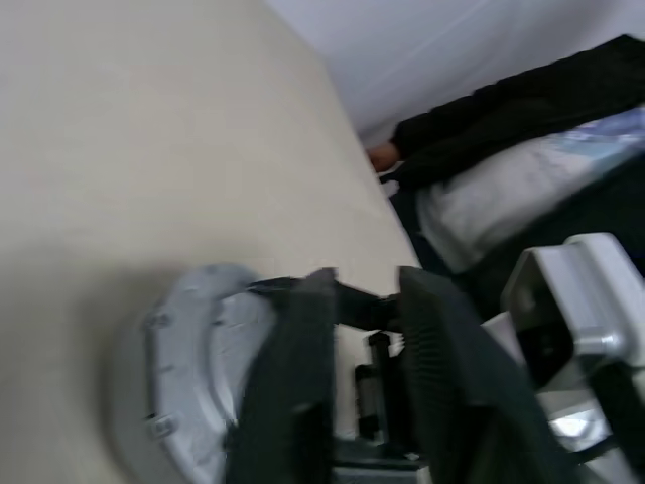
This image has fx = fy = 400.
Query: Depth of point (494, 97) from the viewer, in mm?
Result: ~854 mm
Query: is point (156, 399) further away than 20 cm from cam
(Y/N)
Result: N
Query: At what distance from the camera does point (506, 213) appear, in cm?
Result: ~80.6 cm
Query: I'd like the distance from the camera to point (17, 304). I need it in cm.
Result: ~13.4 cm
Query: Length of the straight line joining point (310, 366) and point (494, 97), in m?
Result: ~0.937 m
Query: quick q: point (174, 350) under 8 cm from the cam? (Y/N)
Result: N
